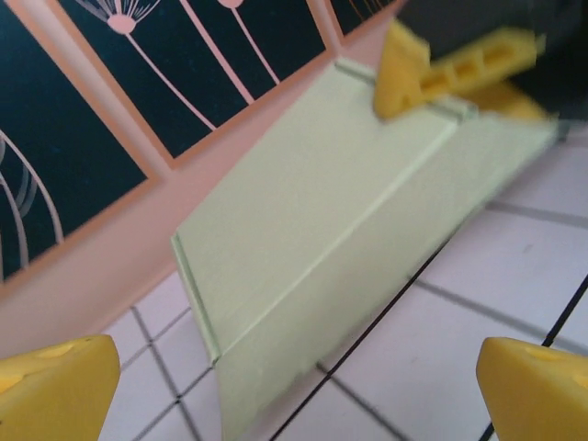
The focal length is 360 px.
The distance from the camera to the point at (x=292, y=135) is 20.3 cm.
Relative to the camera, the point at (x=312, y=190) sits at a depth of 17.2 cm.
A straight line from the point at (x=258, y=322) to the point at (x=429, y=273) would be 18.5 cm long.
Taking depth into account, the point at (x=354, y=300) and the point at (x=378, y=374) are 12.0 cm apart.
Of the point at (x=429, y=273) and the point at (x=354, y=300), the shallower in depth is the point at (x=354, y=300).
